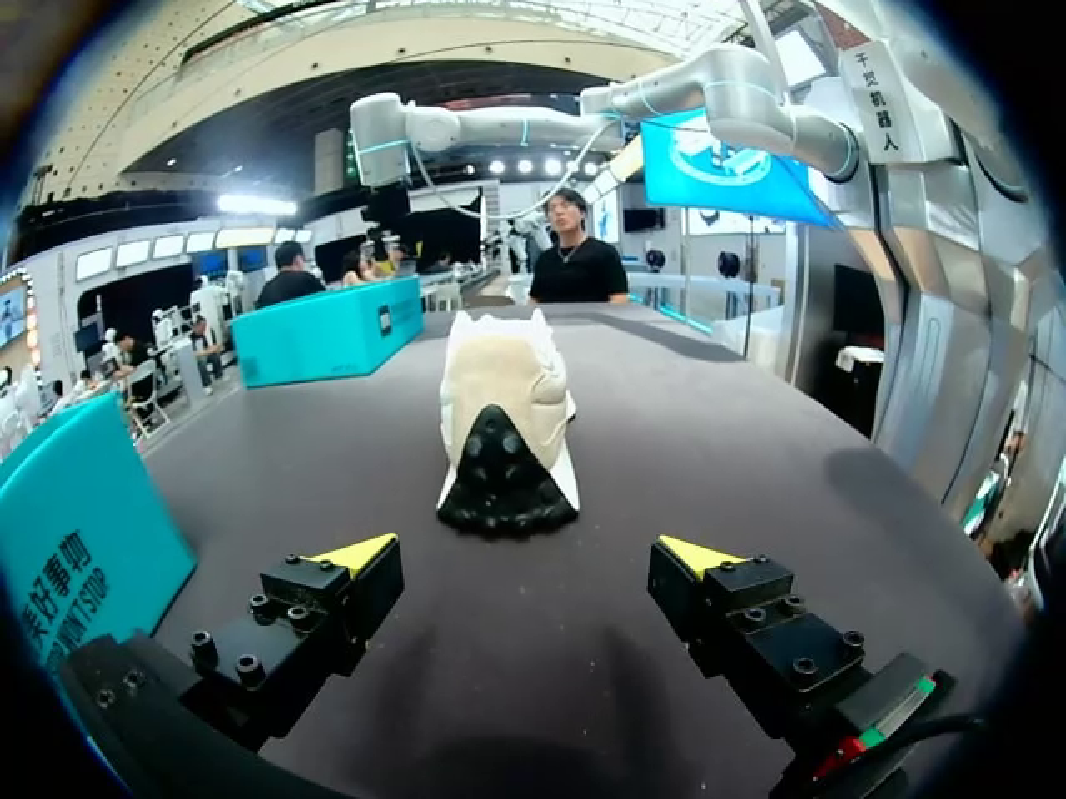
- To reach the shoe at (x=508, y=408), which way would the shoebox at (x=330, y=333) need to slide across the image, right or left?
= right
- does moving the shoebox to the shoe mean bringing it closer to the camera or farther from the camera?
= closer
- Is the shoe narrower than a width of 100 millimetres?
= Yes.
